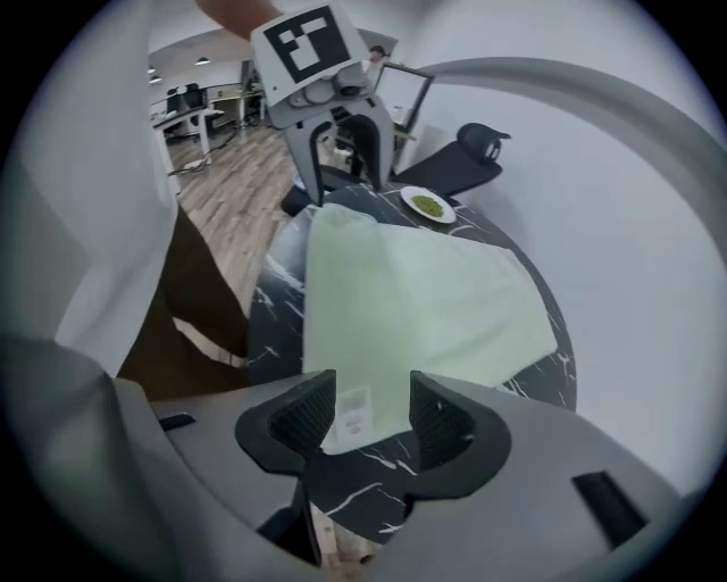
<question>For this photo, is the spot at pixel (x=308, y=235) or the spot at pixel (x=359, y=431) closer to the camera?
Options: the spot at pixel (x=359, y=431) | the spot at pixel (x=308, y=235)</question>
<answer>the spot at pixel (x=359, y=431)</answer>
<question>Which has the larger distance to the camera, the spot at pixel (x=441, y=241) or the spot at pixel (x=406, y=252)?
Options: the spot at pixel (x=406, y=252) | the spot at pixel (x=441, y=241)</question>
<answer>the spot at pixel (x=441, y=241)</answer>
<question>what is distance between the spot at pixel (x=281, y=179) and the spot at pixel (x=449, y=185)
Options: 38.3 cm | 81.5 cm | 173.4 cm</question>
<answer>173.4 cm</answer>
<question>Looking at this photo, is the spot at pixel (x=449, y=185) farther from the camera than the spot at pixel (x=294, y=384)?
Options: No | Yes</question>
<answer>Yes</answer>
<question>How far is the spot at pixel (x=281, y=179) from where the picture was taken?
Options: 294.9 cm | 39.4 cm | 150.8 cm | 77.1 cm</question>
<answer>150.8 cm</answer>
